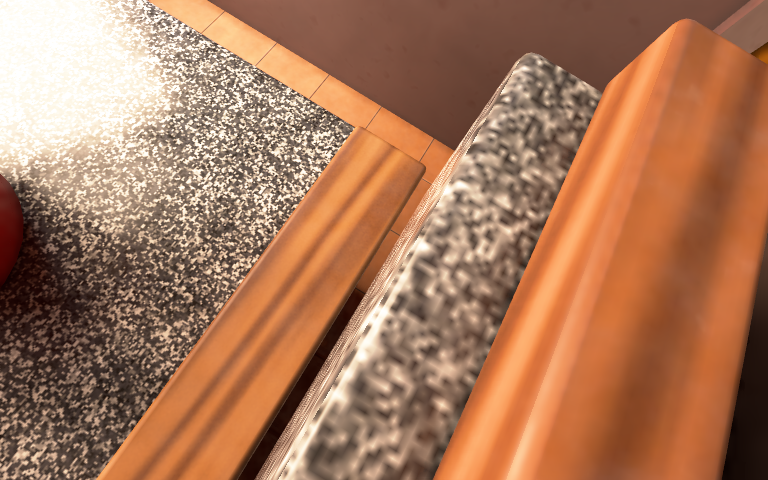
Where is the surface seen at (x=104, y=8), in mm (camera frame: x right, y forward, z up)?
(-530, 670, 439)

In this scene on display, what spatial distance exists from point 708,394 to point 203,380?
486 mm

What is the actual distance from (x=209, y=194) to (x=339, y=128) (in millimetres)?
264

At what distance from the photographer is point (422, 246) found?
0.259m

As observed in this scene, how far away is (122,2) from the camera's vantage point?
68.0 cm

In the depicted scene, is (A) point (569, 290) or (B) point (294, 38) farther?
(B) point (294, 38)

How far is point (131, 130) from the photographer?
2.013 ft

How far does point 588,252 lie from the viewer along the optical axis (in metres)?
0.194

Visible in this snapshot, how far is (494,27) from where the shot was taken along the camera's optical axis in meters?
1.194

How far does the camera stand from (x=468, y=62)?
1359 mm

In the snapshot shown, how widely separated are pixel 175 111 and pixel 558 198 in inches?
25.86

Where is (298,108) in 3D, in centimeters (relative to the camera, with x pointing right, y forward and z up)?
(-16.4, 67.9, 25.2)

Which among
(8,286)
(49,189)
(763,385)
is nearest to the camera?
(763,385)

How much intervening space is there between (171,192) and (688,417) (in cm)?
68.0

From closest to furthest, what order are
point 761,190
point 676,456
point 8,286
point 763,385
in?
point 676,456
point 761,190
point 763,385
point 8,286

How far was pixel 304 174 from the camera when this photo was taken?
2.111 ft

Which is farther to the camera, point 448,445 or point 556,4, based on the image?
point 556,4

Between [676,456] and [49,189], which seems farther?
[49,189]

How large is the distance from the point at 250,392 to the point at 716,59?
1.818ft

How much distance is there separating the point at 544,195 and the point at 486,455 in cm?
19.8

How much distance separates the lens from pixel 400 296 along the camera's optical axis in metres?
0.245

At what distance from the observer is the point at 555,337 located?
178mm

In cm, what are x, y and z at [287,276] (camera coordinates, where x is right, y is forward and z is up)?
(-13.7, 50.0, -5.2)
